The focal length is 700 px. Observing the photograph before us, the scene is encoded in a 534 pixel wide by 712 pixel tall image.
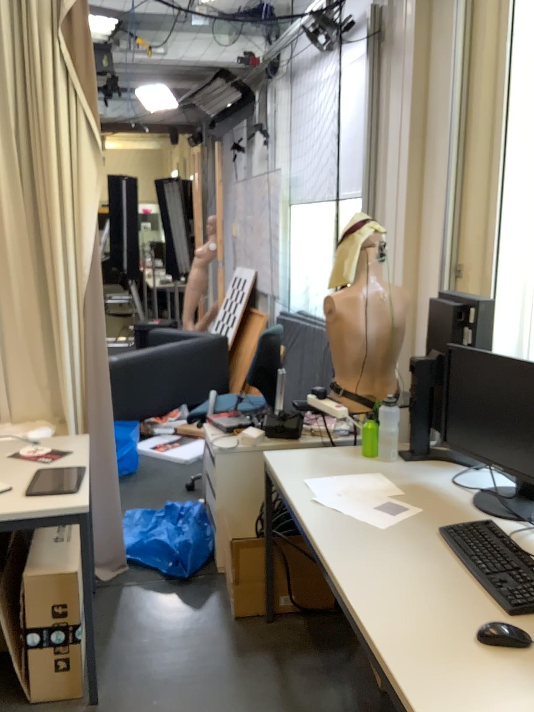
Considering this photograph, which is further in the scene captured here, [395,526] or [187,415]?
[187,415]

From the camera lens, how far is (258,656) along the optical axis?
8.65 feet

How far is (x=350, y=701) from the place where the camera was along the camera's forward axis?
93.4 inches

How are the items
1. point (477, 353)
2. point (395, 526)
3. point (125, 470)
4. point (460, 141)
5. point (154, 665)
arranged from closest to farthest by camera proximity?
1. point (395, 526)
2. point (477, 353)
3. point (154, 665)
4. point (460, 141)
5. point (125, 470)

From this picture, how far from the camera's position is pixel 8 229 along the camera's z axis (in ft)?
10.0

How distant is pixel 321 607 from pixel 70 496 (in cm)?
122

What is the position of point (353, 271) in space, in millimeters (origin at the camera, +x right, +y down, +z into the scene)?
(359, -348, 2909)

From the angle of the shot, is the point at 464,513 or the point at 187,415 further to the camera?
the point at 187,415

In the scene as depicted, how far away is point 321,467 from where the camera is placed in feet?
8.51

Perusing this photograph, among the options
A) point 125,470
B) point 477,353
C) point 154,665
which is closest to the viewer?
point 477,353

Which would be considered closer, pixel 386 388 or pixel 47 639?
pixel 47 639

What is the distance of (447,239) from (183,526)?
184cm

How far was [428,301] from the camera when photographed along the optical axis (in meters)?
3.12

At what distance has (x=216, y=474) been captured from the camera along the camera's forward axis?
10.9ft

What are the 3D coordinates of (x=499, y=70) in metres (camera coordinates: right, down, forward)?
(0.87, -1.06, 2.63)

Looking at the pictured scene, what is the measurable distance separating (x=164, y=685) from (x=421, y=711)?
1437 mm

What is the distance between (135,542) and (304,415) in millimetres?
1006

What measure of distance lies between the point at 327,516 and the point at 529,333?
1.31m

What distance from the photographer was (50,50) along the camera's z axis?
2859 mm

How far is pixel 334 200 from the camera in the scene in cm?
484

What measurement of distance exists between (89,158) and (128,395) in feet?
7.52

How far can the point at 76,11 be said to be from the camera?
2860 mm

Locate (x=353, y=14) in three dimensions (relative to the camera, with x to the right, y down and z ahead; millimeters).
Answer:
(428, -1689, 3500)
